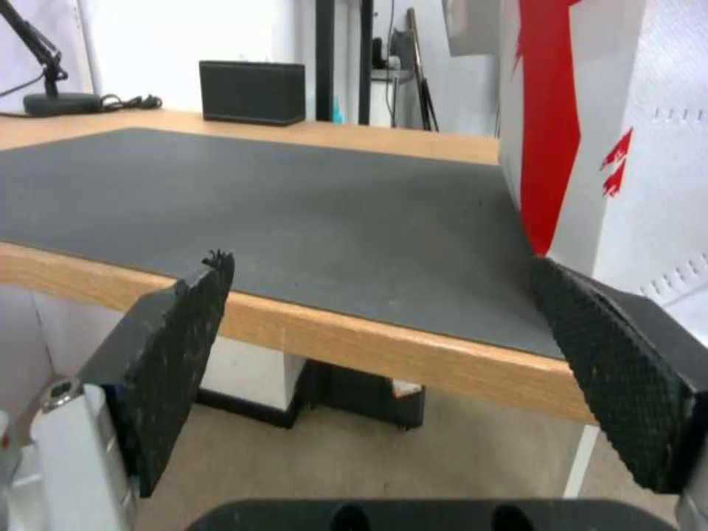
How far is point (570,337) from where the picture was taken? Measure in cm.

10.6

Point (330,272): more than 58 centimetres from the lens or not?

nope

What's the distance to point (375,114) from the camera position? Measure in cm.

194.3

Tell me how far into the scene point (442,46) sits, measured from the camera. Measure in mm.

2837

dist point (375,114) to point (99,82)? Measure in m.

1.274

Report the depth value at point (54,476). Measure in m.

0.061

